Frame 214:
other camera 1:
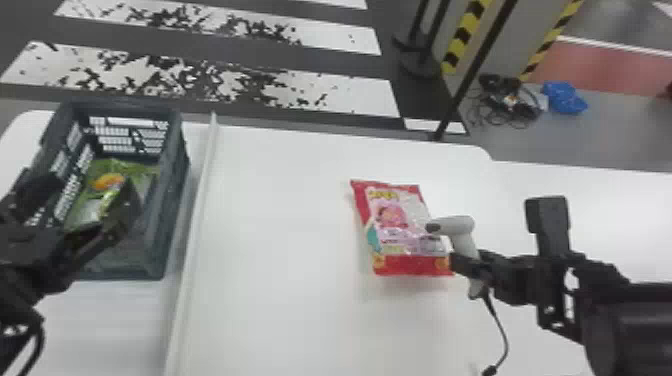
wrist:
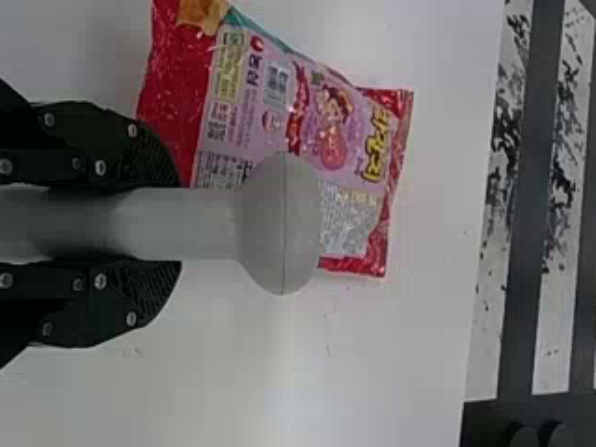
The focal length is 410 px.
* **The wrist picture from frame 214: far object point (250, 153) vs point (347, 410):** Point (347, 410)
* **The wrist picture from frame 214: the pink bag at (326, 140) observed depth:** 301 mm
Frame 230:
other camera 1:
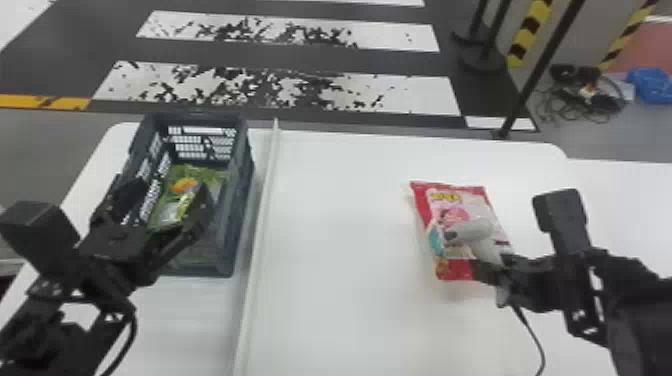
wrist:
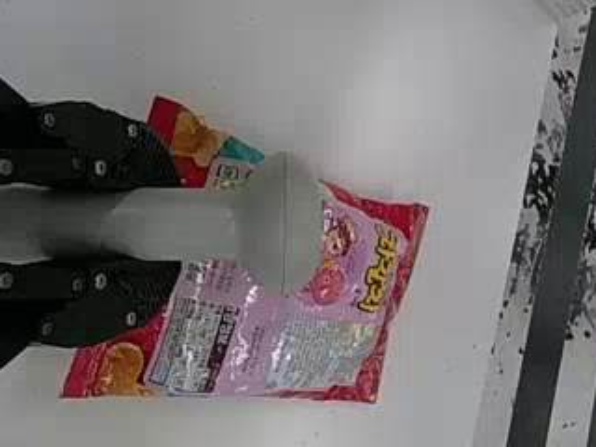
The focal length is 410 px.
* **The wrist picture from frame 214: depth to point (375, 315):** 395 mm
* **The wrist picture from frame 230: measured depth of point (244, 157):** 253 mm
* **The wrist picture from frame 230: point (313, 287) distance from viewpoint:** 275 mm
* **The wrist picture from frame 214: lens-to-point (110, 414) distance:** 268 mm
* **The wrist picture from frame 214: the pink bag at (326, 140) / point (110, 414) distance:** 239 mm
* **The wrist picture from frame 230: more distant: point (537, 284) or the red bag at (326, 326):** Point (537, 284)
